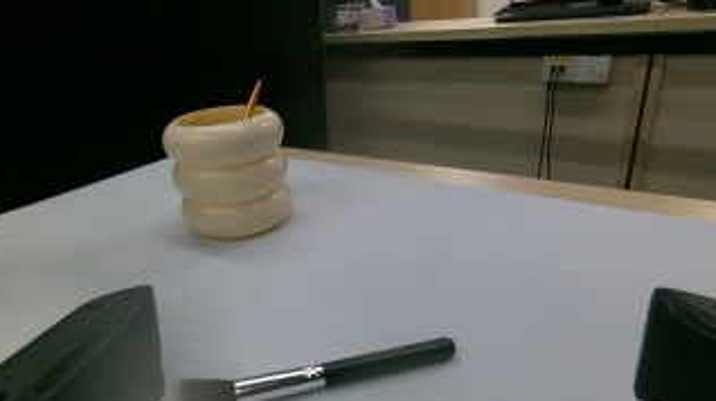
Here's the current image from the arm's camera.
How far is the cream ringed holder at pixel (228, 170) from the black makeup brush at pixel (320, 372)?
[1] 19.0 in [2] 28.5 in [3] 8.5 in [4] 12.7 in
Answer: 3
